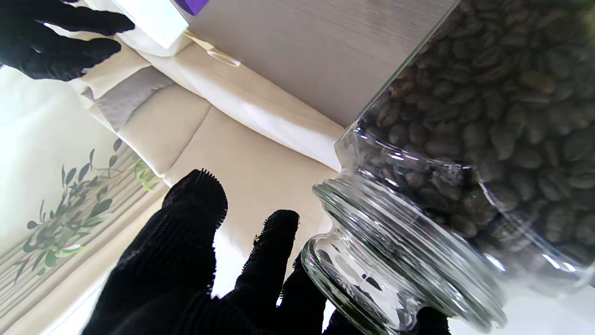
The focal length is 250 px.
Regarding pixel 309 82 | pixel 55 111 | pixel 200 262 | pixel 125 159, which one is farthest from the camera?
pixel 55 111

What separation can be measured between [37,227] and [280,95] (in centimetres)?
59.9

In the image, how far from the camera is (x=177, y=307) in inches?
2.01

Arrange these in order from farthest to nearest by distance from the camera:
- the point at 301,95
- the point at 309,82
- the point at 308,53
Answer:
the point at 301,95 > the point at 309,82 > the point at 308,53

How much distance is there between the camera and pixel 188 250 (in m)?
0.067

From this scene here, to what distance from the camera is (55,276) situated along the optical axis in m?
0.474

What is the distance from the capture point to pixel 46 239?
52.2 centimetres

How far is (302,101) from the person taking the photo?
53.1 cm

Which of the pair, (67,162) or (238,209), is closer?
(238,209)

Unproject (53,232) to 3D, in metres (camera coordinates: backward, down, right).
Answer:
(-0.526, 0.114, -0.499)

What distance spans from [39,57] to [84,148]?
1.736ft

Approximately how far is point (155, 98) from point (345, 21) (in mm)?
579

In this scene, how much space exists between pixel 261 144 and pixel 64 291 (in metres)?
0.449

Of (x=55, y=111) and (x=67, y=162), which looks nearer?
(x=67, y=162)

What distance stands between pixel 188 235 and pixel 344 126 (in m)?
0.439

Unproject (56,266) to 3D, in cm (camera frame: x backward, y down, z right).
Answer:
(-48.5, 17.0, -45.4)

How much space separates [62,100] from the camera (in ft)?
2.473

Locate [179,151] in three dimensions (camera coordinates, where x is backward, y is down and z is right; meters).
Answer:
(-0.548, -0.058, -0.240)

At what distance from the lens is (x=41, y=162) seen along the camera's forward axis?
63.9cm

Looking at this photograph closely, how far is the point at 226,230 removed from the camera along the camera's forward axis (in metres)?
0.439

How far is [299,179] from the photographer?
0.453m

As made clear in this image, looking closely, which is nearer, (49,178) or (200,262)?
(200,262)

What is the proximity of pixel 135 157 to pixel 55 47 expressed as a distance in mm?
409
